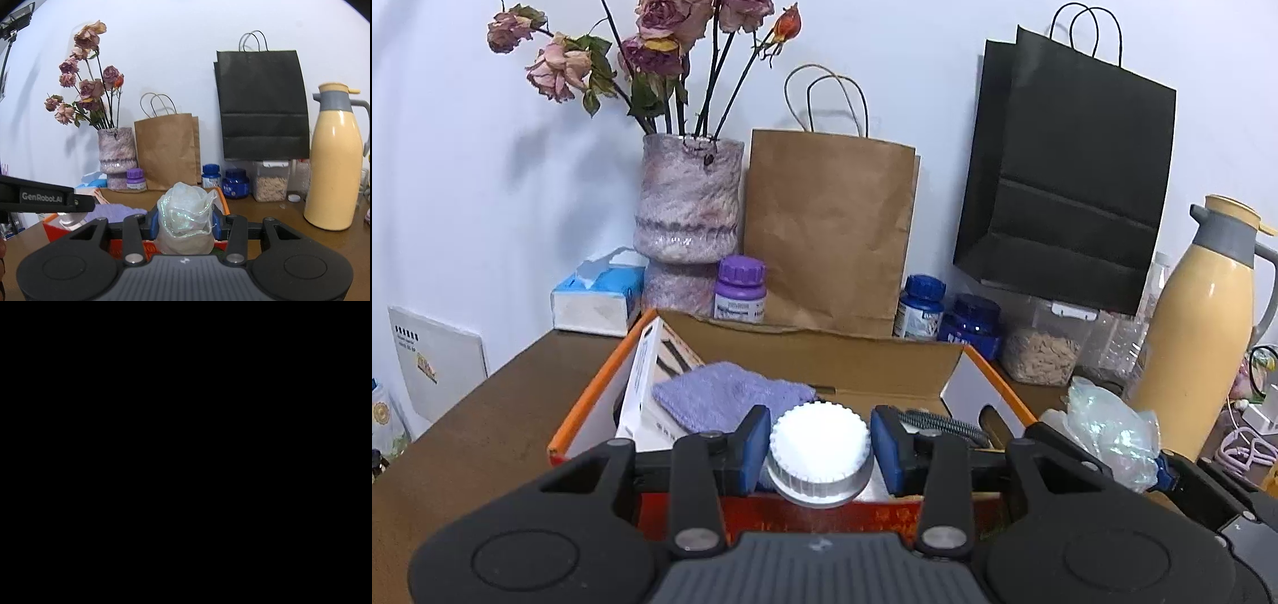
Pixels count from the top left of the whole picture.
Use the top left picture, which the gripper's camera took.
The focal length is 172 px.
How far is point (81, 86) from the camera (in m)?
0.383
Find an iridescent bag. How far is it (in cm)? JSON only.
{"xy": [185, 215], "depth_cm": 10.8}
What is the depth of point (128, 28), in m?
0.524
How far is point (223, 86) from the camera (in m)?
0.423
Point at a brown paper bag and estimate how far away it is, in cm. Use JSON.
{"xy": [166, 148], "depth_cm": 51.5}
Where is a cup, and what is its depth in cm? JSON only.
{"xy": [67, 219], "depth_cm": 23.3}
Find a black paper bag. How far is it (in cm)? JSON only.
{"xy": [263, 104], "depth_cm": 40.5}
